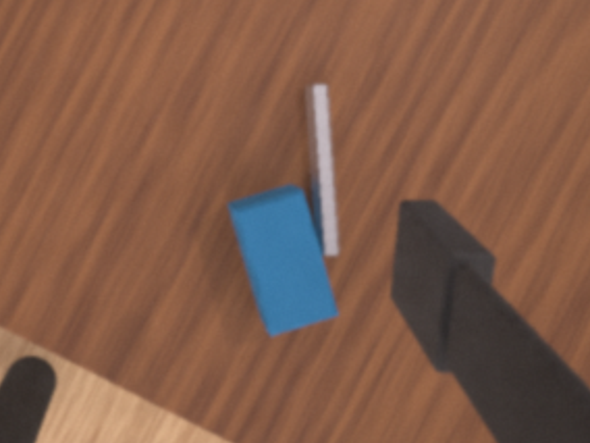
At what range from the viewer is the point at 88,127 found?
0.787 feet

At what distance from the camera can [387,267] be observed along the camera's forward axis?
0.276 metres

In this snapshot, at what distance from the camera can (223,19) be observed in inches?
9.65

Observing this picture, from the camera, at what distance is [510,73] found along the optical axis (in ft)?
0.902

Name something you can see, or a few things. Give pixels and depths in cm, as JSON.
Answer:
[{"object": "block", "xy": [283, 258], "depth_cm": 24.2}]

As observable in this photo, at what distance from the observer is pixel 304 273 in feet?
0.801

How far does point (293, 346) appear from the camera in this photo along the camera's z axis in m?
0.272
